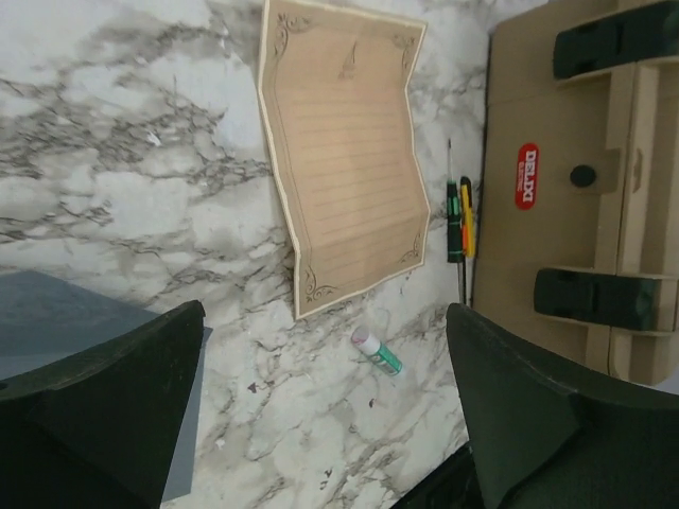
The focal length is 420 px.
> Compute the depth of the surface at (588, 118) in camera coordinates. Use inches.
18 inches.
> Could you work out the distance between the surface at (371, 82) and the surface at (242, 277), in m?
0.22 meters.
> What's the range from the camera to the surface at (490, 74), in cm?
54 centimeters.
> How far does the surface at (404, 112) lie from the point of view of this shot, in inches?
17 inches.
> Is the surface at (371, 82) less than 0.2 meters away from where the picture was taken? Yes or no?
No.
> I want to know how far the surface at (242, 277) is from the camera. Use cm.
32 centimeters.
